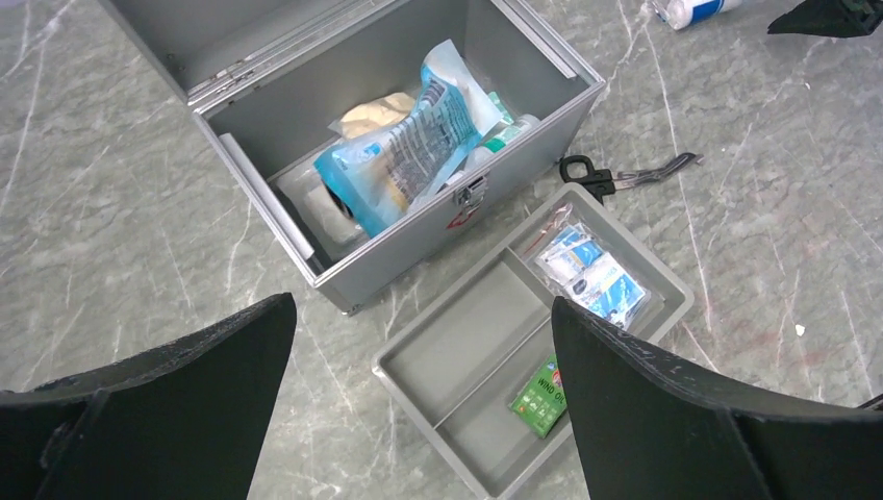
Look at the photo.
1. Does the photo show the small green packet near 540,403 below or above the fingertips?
below
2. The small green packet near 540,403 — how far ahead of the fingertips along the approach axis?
around 5.1 centimetres
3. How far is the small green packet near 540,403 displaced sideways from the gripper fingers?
right: 8.5 centimetres
